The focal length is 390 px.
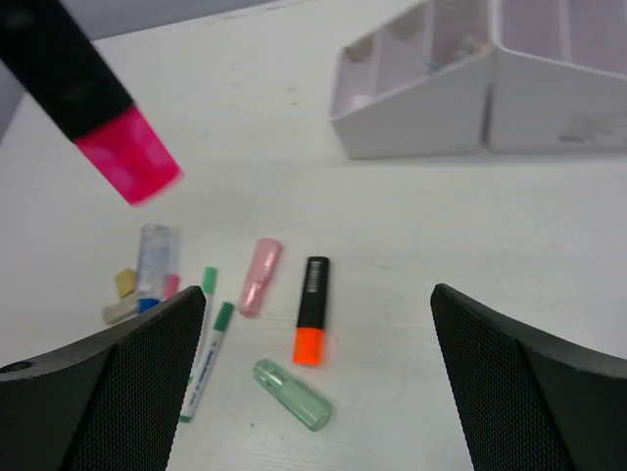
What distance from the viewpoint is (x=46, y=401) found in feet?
0.215

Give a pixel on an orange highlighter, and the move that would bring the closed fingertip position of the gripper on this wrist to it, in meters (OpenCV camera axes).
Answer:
(312,316), offset (-0.007, 0.052, 0.213)

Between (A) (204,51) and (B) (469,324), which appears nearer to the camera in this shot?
(B) (469,324)

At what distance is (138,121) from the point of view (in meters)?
0.145

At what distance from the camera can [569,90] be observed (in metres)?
0.294

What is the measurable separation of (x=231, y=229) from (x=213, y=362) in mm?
150

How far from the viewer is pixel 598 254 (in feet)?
1.058

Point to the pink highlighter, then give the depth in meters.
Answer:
[98, 108], 0.133 meters

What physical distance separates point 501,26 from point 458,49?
0.114 ft

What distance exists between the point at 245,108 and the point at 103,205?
0.240 meters

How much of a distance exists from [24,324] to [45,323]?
0.035 metres

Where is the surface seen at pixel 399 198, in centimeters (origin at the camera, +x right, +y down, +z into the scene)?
(8.1, -4.4, 39.9)

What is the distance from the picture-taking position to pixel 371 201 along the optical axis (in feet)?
1.338

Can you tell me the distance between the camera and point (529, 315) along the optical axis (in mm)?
321

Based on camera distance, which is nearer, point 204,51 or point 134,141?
point 134,141

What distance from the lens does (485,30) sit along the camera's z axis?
0.285 meters

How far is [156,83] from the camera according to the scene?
0.604 meters

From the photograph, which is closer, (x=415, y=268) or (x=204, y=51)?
(x=415, y=268)

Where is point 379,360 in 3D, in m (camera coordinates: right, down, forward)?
(0.052, 0.106, 0.344)
